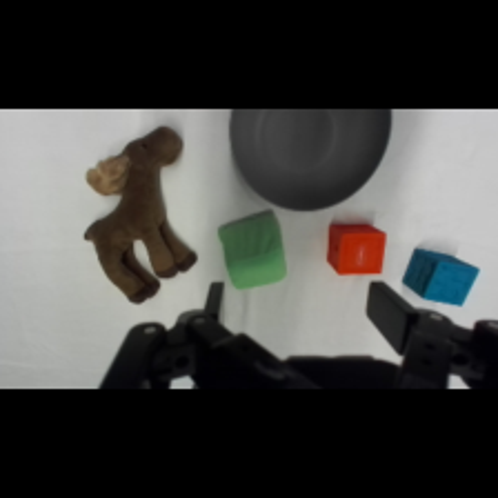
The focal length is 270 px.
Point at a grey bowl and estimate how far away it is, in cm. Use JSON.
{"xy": [312, 156], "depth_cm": 34.6}
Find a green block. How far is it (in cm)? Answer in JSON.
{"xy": [254, 250], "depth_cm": 35.0}
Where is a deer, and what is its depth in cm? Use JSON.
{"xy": [136, 214], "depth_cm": 32.8}
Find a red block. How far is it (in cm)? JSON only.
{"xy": [356, 247], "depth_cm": 33.6}
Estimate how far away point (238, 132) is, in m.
0.32
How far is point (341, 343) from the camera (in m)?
0.44
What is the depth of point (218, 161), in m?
0.36
